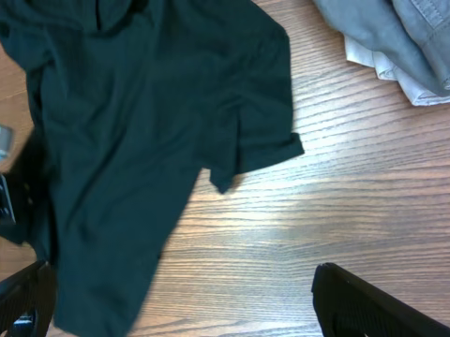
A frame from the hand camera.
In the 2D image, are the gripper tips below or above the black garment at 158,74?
The gripper tips appear below the black garment at 158,74 in the 2D image.

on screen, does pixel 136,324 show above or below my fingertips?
In the picture, pixel 136,324 is below the fingertips.

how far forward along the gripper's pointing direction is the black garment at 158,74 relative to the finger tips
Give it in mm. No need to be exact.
Roughly 359 millimeters.

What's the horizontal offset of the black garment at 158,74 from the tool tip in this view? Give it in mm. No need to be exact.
Looks like 37 millimeters to the left.

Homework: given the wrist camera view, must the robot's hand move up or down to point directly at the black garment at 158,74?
Up, toward the black garment at 158,74.

